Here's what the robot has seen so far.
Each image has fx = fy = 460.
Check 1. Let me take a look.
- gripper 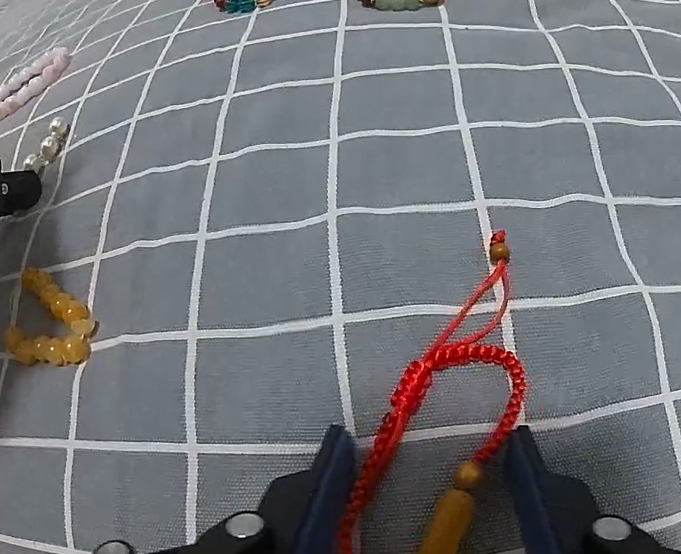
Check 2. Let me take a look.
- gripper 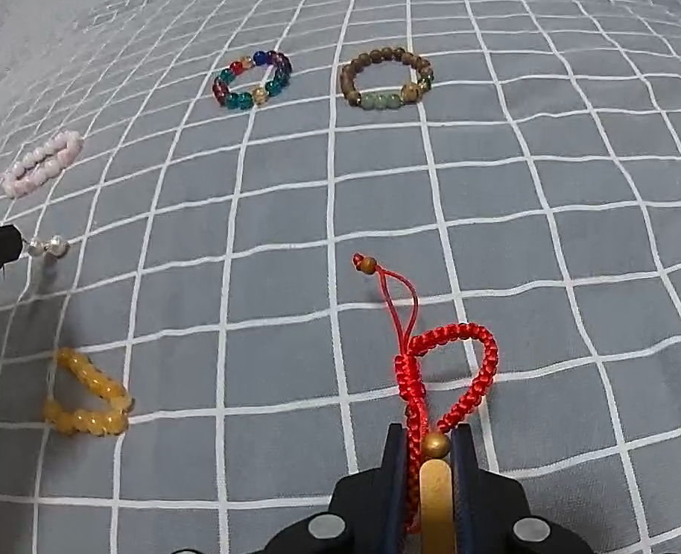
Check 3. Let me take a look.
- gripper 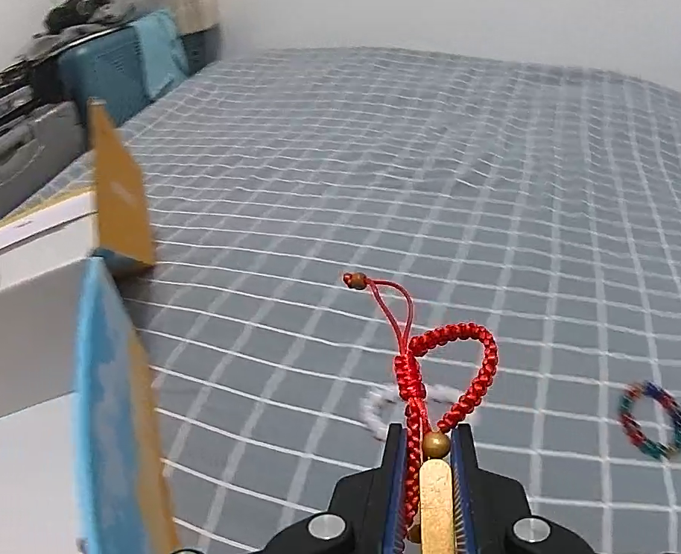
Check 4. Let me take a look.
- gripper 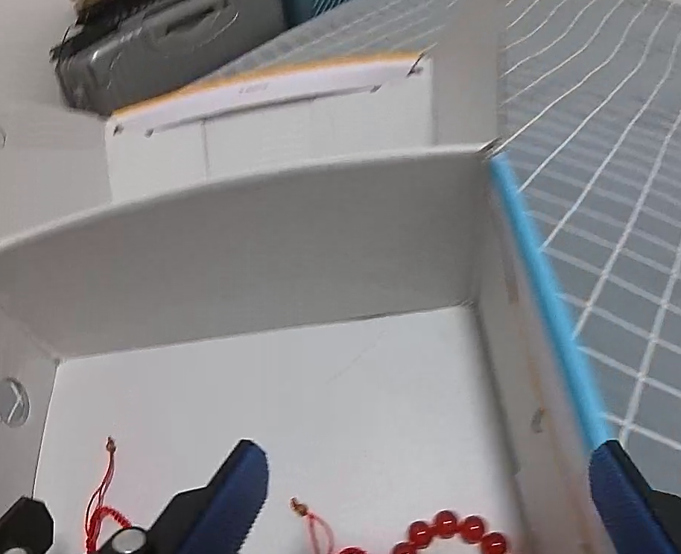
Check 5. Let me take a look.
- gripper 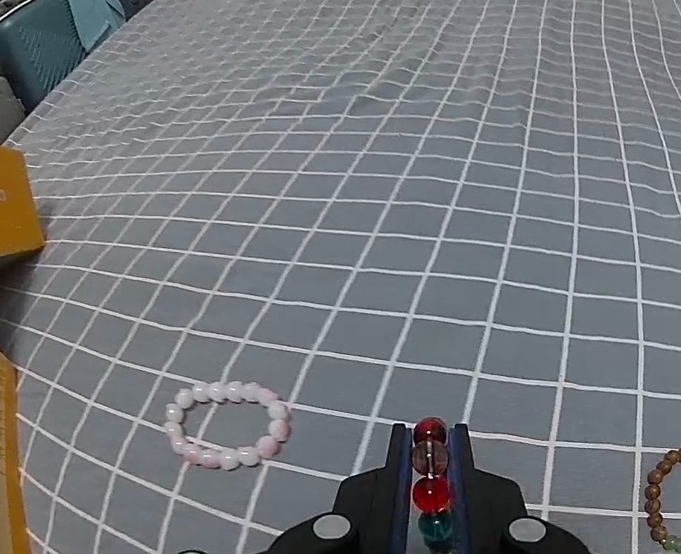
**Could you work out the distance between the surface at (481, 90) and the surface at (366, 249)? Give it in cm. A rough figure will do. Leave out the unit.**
29

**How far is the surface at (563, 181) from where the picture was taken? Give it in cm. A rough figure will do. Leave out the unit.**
36

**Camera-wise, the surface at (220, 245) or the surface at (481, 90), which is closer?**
surface at (220, 245)

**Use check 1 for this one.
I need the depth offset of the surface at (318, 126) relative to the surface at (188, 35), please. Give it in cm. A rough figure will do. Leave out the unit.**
-5

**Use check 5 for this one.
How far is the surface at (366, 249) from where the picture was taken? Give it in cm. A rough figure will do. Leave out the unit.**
34

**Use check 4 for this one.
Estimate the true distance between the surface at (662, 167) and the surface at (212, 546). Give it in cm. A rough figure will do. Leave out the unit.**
51

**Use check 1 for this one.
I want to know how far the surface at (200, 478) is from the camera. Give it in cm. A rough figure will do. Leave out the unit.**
12

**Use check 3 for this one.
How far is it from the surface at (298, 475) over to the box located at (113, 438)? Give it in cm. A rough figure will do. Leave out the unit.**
12

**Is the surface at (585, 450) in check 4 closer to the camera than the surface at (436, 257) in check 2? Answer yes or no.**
yes

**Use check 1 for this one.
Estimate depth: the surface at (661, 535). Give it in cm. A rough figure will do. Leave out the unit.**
9

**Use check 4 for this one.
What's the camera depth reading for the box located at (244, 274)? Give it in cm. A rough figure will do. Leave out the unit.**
26

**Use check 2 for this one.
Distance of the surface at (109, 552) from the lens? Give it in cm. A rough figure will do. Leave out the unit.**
14

